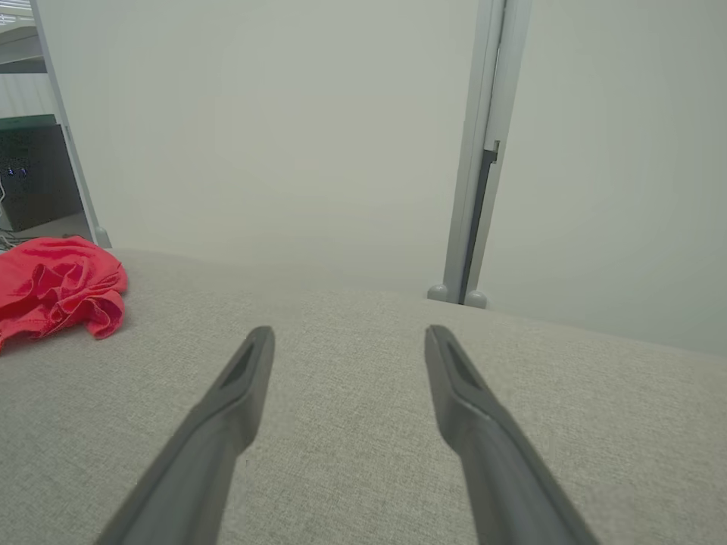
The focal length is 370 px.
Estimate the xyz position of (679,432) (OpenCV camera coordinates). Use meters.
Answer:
(0.201, 0.102, 0.235)

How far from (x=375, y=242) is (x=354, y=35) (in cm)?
34.0

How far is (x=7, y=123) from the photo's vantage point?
5.083 feet

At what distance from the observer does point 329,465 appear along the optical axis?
197 millimetres

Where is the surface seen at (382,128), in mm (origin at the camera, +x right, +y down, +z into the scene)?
(30, -242, 655)

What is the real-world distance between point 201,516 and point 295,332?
26.5cm

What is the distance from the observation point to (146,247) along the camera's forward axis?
38.44 inches

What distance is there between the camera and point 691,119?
0.51m

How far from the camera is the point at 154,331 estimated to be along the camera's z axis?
1.027 ft

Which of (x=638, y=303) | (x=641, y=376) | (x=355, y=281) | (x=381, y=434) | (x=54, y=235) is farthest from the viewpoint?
(x=54, y=235)

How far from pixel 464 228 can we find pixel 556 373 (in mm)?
420

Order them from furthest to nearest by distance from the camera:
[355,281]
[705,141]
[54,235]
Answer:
[54,235]
[355,281]
[705,141]

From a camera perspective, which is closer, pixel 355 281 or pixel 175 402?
pixel 175 402

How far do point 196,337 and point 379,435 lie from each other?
180 millimetres

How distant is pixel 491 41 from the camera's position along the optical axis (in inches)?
22.12

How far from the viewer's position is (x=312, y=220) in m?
0.77

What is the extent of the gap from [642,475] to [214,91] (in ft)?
2.73

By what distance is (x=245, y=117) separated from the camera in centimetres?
73.3

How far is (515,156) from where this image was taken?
601mm

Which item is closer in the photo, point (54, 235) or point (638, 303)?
point (638, 303)

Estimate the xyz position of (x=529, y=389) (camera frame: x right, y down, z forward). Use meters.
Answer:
(0.117, 0.083, 0.264)

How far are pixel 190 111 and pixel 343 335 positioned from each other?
2.239 ft

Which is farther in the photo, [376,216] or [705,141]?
[376,216]
